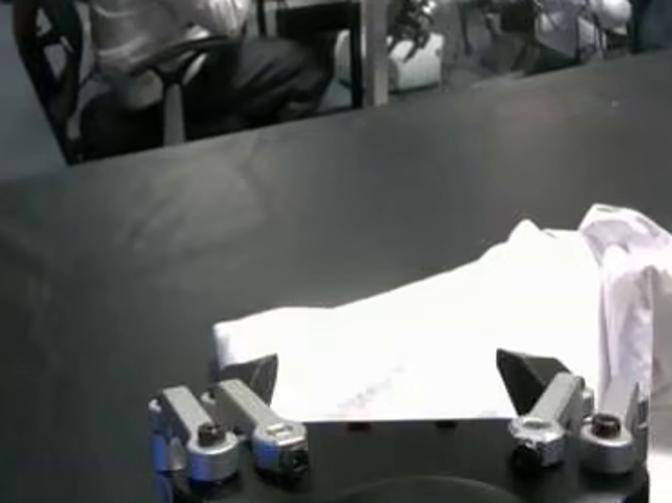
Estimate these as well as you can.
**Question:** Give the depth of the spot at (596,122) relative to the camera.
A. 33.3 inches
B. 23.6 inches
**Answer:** B

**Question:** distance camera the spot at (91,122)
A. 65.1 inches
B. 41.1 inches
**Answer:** A

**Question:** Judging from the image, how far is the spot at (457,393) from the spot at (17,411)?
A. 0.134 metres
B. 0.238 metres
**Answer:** B

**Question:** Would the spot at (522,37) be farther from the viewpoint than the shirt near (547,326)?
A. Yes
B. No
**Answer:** A

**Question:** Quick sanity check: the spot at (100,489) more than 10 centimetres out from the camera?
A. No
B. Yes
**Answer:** B

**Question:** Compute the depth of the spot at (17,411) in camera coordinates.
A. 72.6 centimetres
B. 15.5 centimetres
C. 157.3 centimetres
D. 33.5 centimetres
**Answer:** D

